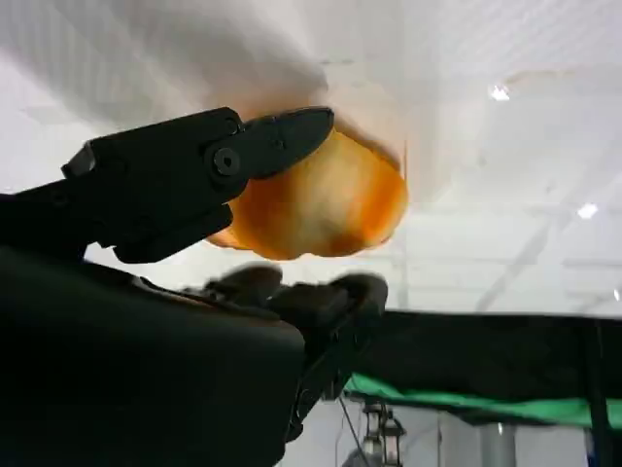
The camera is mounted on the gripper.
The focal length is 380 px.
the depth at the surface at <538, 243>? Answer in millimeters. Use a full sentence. The photo places the surface at <538, 243> at a depth of 241mm.
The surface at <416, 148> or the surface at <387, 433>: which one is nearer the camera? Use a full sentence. Measured from the camera, the closer of the surface at <416, 148> and the surface at <387, 433> is the surface at <416, 148>.
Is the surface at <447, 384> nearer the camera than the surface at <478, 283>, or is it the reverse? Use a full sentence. Comparing the surface at <447, 384> with the surface at <478, 283>, the nearer to the camera is the surface at <478, 283>.
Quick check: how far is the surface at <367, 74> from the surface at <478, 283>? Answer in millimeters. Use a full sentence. Measured point to point, the surface at <367, 74> and the surface at <478, 283> are 267mm apart.
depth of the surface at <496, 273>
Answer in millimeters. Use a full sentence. As far as I can tell, the surface at <496, 273> is 309mm from the camera.
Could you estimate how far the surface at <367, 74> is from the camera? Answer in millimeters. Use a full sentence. Looking through the camera, the surface at <367, 74> is about 127mm away.
